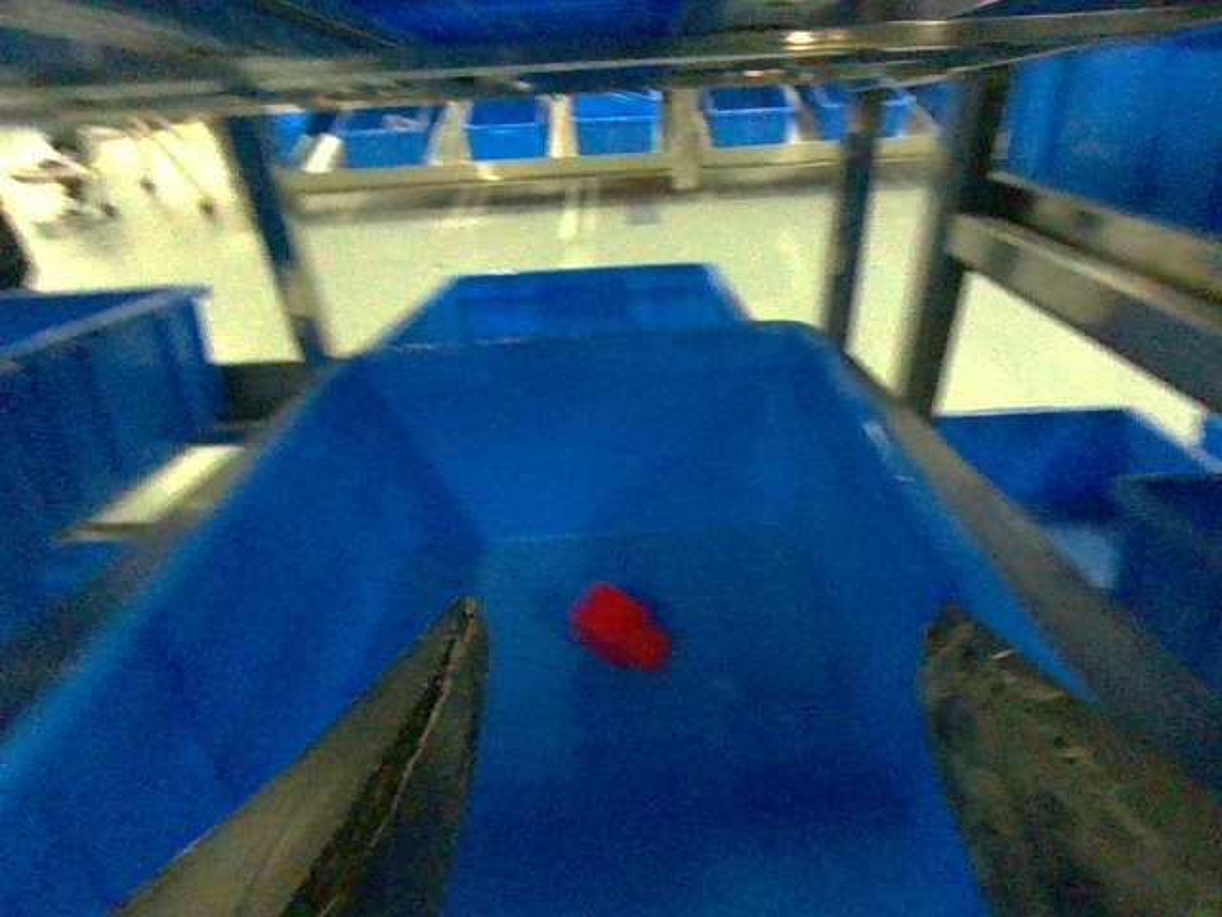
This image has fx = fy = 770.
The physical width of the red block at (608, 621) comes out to 4.0cm.
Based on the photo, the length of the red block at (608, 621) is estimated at 6.4cm.
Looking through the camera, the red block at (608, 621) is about 47.6cm away.
